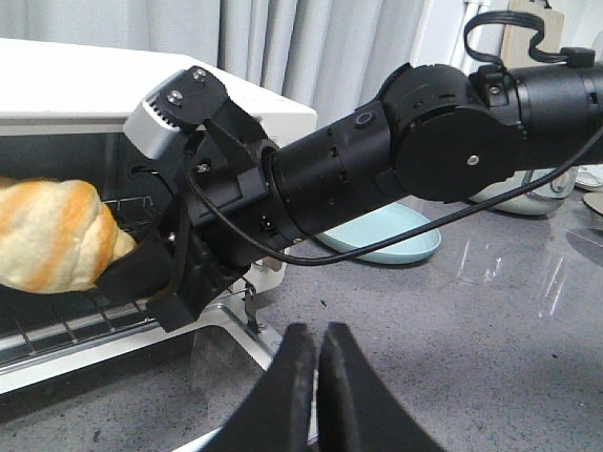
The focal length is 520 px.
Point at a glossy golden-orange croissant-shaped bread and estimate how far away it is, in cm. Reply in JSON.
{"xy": [52, 237], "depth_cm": 29.4}
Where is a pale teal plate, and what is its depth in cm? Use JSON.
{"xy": [390, 221], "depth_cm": 74.8}
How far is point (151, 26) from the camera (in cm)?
60.8
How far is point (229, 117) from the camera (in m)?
0.29
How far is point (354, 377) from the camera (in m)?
0.09
